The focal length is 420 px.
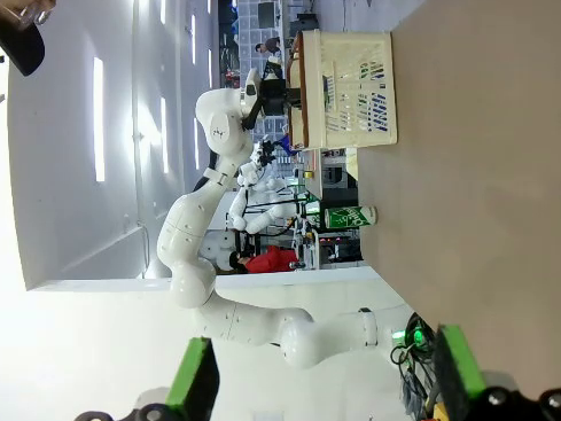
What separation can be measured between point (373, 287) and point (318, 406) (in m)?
0.51

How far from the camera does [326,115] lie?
811mm

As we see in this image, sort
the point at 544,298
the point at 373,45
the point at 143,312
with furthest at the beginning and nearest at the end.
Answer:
the point at 143,312
the point at 373,45
the point at 544,298

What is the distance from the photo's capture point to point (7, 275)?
187.2 centimetres

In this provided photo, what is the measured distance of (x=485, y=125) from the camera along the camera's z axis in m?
0.48

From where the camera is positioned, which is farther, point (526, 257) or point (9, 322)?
point (9, 322)

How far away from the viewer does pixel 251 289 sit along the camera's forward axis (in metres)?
1.52

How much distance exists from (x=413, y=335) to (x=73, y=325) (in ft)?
4.38

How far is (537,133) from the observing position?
0.38 meters

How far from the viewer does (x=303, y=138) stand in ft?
2.73

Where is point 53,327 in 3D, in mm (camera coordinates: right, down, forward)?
(-966, 495, 1552)

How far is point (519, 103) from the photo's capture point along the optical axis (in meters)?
0.40

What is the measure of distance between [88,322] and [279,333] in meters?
0.92

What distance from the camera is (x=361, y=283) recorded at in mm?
1518

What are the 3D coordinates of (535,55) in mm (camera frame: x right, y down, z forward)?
(262, -160, 355)

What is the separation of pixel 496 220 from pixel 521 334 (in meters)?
0.14

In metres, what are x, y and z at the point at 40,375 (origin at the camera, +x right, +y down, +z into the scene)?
(-1.069, 0.733, 1.550)

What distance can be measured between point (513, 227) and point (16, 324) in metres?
1.89

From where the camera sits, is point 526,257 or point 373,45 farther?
point 373,45

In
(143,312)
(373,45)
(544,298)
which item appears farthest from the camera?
(143,312)

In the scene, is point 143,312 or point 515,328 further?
point 143,312

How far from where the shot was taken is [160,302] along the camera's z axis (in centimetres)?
152.5

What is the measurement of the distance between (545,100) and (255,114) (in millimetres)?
714
